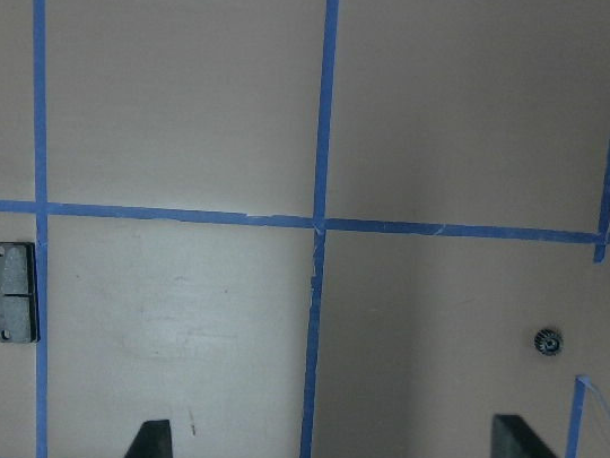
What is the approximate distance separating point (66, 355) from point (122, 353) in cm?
5.1

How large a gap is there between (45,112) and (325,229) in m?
0.255

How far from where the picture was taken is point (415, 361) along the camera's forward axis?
0.466 metres

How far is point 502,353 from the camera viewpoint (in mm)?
467

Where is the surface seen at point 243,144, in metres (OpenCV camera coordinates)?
(-0.052, -0.071, 0.441)

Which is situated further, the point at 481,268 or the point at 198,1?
the point at 481,268

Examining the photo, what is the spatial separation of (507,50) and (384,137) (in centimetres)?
12.2

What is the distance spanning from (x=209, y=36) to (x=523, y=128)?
0.271m

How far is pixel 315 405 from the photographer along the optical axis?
18.42 inches

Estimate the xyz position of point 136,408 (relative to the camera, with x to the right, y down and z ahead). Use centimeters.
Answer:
(-15.2, 16.2, 46.4)

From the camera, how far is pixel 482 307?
0.462 metres

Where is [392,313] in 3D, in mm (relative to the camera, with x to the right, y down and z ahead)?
(77, 74, 461)

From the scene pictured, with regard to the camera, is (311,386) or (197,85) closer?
(197,85)

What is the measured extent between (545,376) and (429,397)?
0.341 ft

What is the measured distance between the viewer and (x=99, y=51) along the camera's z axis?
43.0 centimetres

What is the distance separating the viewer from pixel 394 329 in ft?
1.517

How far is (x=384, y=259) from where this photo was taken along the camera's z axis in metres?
0.455

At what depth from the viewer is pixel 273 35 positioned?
1.418 ft

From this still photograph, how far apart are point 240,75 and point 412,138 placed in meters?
0.153

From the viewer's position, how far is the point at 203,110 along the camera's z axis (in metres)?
0.437

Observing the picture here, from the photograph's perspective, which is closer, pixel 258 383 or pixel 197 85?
pixel 197 85
